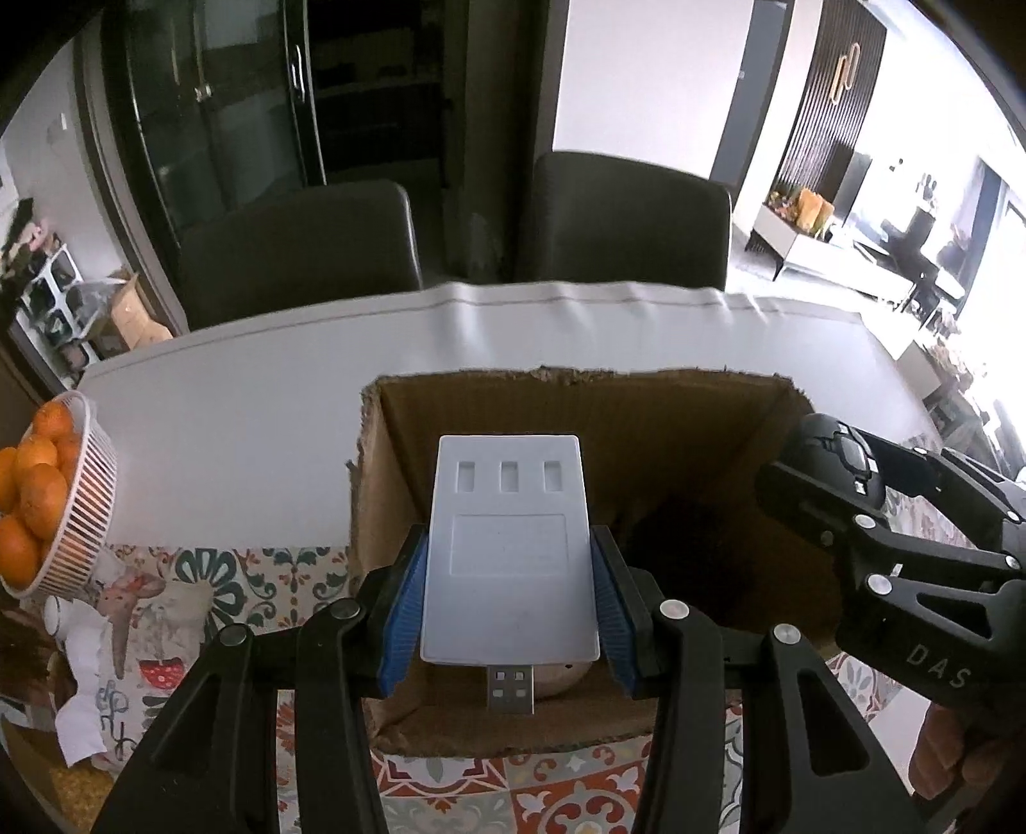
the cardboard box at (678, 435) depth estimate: 0.217m
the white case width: 0.046m
